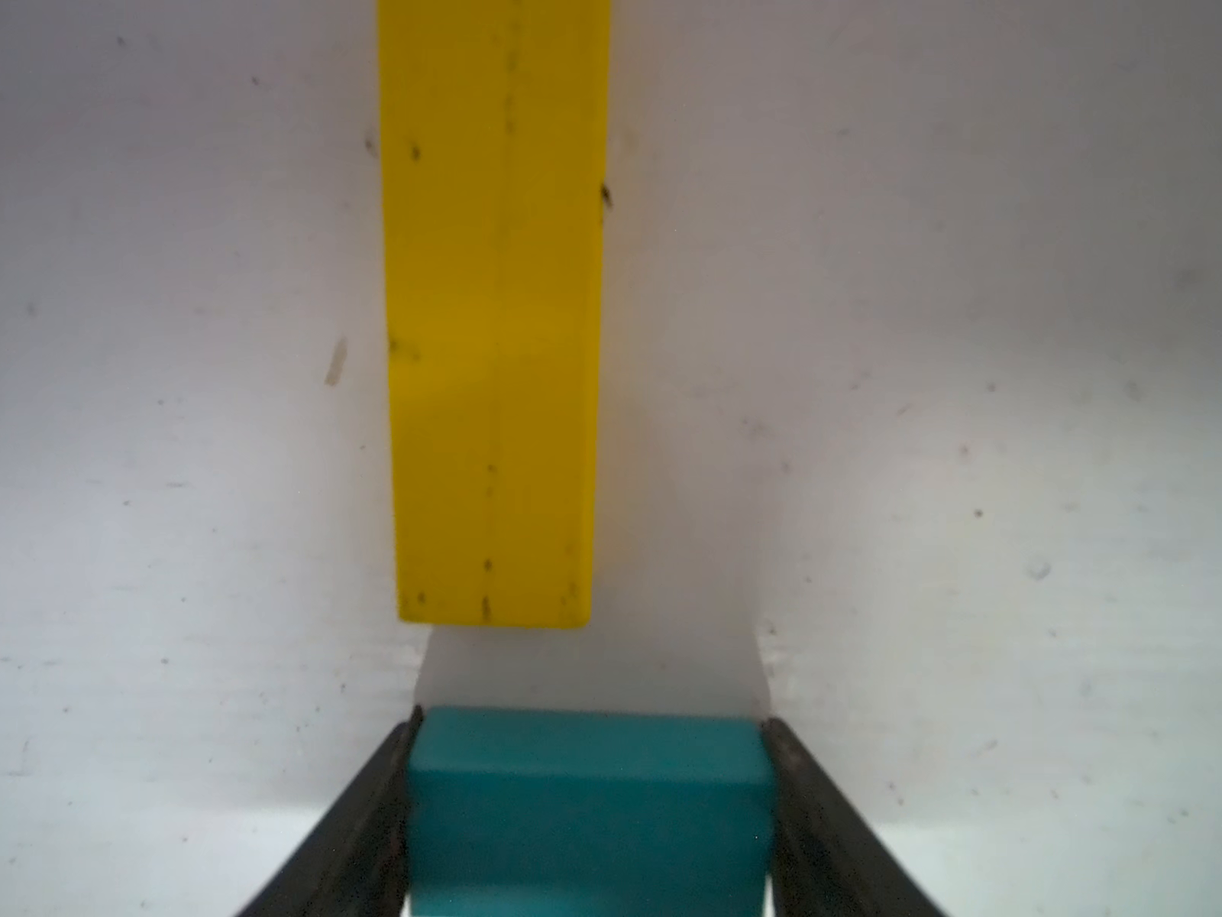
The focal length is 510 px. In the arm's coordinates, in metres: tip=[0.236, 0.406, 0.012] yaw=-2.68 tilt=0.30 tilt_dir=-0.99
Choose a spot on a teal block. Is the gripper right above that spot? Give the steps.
Teal block: pixel (588, 801)
Going straight down, the gripper lands at: (581, 748)
Gap right in the picture ≈ 0.001 m
Gap up in the picture ≈ 0.005 m (measured in the arm's xy plane; from this camera angle, the point appears below the landing spot)
Picture right, in the arm's axes = (cos(yaw), sin(yaw)) = (cos(-2.68), sin(-2.68)) = (-0.895, -0.445)
Picture up, in the arm's axes = (-sin(yaw), cos(yaw)) = (0.445, -0.895)
Move = gap right × picture right + gap up × picture up = 0.001 × (-0.895, -0.445) + 0.005 × (0.445, -0.895) = (0.001, -0.005) m
New position = tip + move = (0.236, 0.406) + (0.001, -0.005) = (0.237, 0.401) m
Length of the move = √(0.001² + (-0.005)²) = 0.005 m
Lined up (within 0.02 m)? 0.005 < 0.02, so yes
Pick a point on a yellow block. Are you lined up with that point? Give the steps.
Yellow block: pixel (494, 316)
Going straight down, the gripper lands at: (581, 748)
Gap right in the picture ≈ -0.012 m
Gap up in the picture ≈ 0.072 m
Picture right, in the arm's axes = (cos(yaw), sin(yaw)) = (cos(-2.68), sin(-2.68)) = (-0.895, -0.445)
Picture up, in the arm's axes = (-sin(yaw), cos(yaw)) = (0.445, -0.895)
Move = gap right × picture right + gap up × picture up = -0.012 × (-0.895, -0.445) + 0.072 × (0.445, -0.895) = (0.043, -0.059) m
New position = tip + move = (0.236, 0.406) + (0.043, -0.059) = (0.279, 0.347) m
Length of the move = √(0.043² + (-0.059)²) = 0.073 m
Lined up (within 0.02 m)? 0.073 ≥ 0.02, so no
